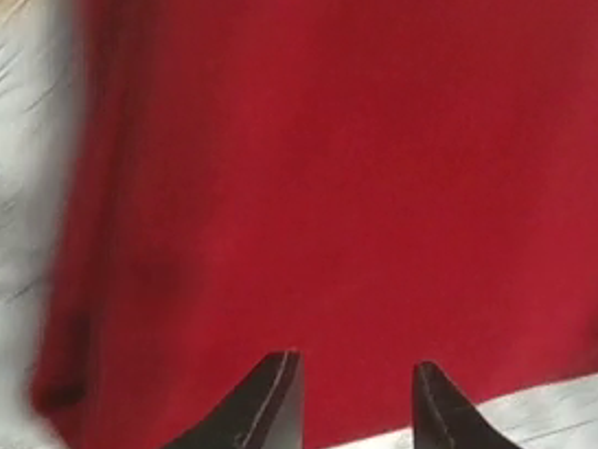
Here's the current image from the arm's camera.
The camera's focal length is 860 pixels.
### The spot at <147, 77> or the spot at <515, 73>: which one is farther away from the camera?
A) the spot at <515, 73>
B) the spot at <147, 77>
A)

### The spot at <347, 290> or the spot at <202, 248>: which one is farther away from the camera?
A) the spot at <347, 290>
B) the spot at <202, 248>
A)

### The spot at <266, 132> or the spot at <491, 73>: which one is farther away from the camera?
A) the spot at <491, 73>
B) the spot at <266, 132>
A)

